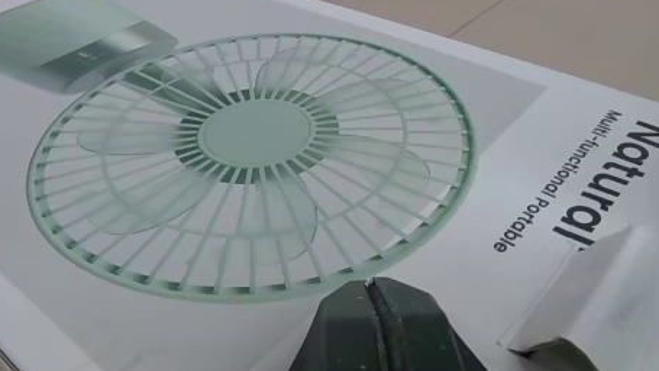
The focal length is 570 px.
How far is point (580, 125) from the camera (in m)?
0.152
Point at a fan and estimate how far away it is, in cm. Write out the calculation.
Position in the image: (278, 165)
Endpoints: (28, 189), (473, 149)
Span in the image = sqrt((473 - 28)^2 + (189 - 149)^2) = 447 px
Real span ≈ 11.3 cm
Distance = focal length * real span / span in the image = 570 * 11.3 / 447 = 14.4 cm
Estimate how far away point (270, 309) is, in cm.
11.4
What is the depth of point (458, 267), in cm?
12.0
